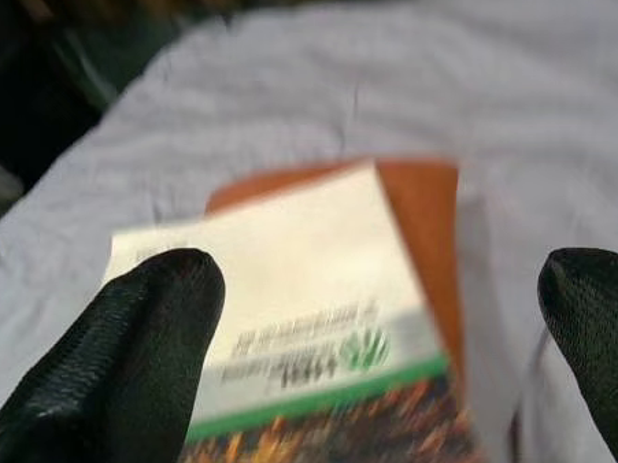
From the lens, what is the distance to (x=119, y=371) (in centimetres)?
6.6

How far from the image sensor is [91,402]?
6.2 cm

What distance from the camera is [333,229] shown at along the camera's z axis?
365mm

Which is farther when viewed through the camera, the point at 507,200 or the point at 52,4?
the point at 52,4

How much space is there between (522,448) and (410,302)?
109 millimetres

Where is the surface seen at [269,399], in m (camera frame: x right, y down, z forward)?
(-0.019, 0.081, 0.270)

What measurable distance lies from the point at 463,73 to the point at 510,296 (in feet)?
1.101

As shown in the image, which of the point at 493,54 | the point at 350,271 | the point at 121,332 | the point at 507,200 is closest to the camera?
the point at 121,332

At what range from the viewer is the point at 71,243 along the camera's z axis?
648 millimetres

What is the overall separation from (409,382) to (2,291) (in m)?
0.523

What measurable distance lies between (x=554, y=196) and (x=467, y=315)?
0.452ft

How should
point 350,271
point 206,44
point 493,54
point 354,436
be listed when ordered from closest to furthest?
1. point 354,436
2. point 350,271
3. point 493,54
4. point 206,44

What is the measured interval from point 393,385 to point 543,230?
0.746 feet

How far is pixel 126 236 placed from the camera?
1.369 feet

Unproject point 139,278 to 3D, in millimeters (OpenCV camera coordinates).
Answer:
(-25, 7, 83)

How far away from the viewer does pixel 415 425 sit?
245 mm

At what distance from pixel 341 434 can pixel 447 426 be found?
0.047m

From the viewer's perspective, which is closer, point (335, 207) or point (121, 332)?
point (121, 332)

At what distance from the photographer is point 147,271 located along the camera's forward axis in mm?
86

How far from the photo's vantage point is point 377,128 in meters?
0.601

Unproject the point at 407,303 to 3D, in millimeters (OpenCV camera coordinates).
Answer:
(54, 39, 297)

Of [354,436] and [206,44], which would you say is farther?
[206,44]

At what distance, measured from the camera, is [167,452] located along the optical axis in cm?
7.9
